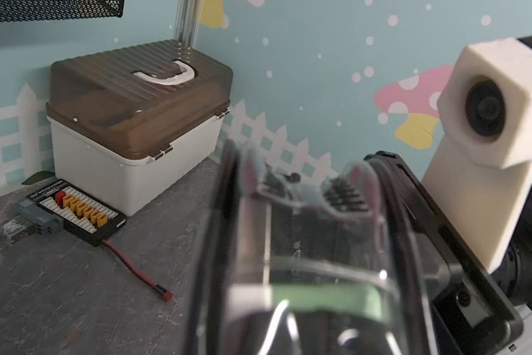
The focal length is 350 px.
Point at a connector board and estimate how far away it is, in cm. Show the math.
Pixel: (94, 221)
Edges: (38, 190), (113, 233)
Size in pixels = √((113 − 38)² + (233 − 190)²) = 86 px
Actual size ≈ 14.8 cm
Depth = focal length × actual size ÷ size in pixels = 350 × 14.8 ÷ 86 = 60.2 cm
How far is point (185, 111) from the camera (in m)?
0.659
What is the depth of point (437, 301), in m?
0.144
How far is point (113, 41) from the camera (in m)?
0.679
